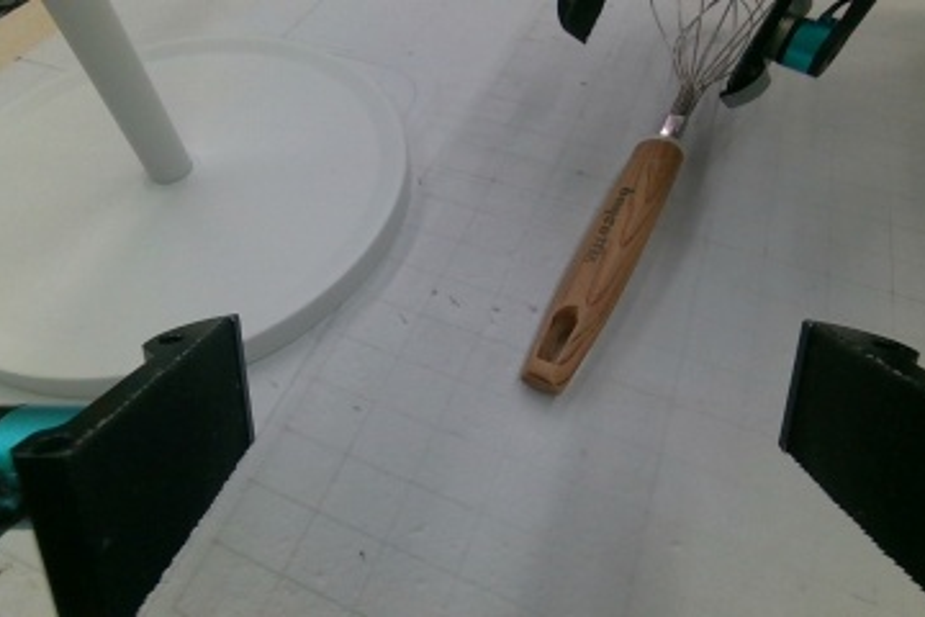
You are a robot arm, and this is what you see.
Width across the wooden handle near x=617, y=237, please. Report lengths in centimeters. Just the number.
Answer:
2.1
